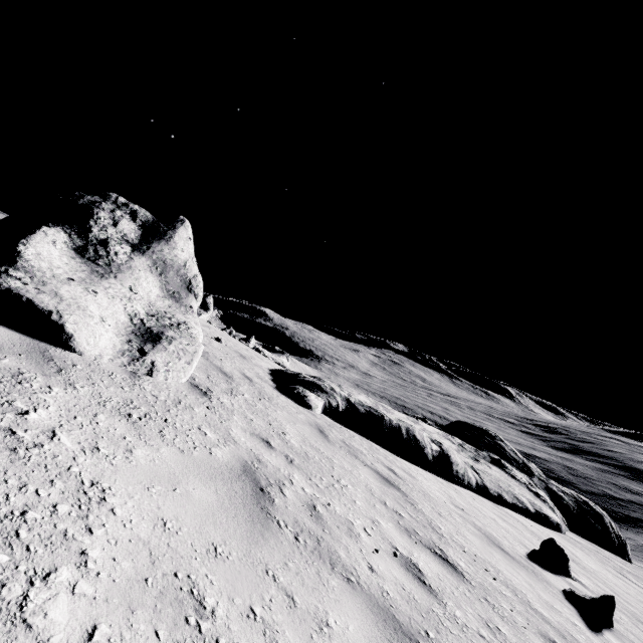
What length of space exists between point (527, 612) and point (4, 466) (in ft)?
19.3

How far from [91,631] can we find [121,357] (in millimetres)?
3485

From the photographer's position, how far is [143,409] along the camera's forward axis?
344 cm

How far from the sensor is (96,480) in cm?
214

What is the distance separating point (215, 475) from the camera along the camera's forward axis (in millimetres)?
3033

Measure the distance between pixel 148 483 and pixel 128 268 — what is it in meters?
4.29

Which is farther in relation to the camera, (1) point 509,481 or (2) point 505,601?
(1) point 509,481

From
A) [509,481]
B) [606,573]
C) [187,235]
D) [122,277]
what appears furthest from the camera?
[509,481]

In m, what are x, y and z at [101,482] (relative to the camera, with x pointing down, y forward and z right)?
(1.08, 2.15, -1.47)

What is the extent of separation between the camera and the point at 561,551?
7.36m

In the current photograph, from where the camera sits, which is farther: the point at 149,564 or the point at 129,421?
the point at 129,421

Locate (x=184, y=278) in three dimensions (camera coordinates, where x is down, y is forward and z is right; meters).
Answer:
(-0.87, 6.56, -2.80)

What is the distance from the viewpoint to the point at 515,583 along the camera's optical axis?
4.96 meters

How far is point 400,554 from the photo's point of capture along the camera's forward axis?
3703 mm

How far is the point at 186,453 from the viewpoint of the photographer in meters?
3.10

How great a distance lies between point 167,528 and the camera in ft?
6.89

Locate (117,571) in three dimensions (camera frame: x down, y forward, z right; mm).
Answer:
(1285, 1654, -1052)

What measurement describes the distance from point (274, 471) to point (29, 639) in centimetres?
277

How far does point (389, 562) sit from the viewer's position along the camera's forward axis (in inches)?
133

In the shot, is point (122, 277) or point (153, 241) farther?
point (153, 241)

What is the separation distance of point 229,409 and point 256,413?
751 millimetres

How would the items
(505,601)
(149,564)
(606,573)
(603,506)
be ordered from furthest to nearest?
(603,506)
(606,573)
(505,601)
(149,564)

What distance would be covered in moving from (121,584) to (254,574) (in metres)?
0.88
